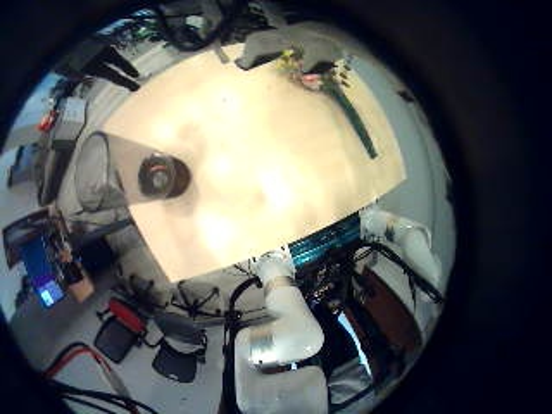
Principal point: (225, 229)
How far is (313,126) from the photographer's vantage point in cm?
25.9

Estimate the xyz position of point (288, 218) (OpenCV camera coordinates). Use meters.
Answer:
(0.185, -0.032, 0.348)

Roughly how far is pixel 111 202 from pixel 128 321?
5.724 feet

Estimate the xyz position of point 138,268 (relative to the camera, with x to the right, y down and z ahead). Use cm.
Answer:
(-111.6, 50.6, 144.5)

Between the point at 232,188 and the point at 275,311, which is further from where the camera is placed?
the point at 232,188

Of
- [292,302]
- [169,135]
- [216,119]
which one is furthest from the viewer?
[169,135]

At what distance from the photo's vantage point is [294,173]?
0.311m

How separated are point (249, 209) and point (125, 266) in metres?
1.927

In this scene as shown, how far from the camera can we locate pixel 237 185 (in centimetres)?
34.2

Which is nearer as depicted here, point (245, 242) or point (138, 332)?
point (245, 242)

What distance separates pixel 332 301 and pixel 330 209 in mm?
676

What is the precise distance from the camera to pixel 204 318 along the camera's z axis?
59.49 inches

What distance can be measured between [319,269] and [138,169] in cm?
67.1

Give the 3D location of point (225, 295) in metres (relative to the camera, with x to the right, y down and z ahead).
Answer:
(0.004, 0.778, 1.405)

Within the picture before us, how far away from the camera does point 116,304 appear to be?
100.4 centimetres

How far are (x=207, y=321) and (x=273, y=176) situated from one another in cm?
188.8

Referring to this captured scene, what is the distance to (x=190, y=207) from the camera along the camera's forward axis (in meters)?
0.376

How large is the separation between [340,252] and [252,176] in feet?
1.471

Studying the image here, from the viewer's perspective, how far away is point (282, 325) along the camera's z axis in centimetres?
18.9

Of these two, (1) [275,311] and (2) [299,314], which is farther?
(1) [275,311]

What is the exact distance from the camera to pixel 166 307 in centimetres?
158.3

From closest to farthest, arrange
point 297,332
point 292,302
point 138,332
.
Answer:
point 297,332, point 292,302, point 138,332

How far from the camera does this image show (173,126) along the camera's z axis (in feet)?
1.014
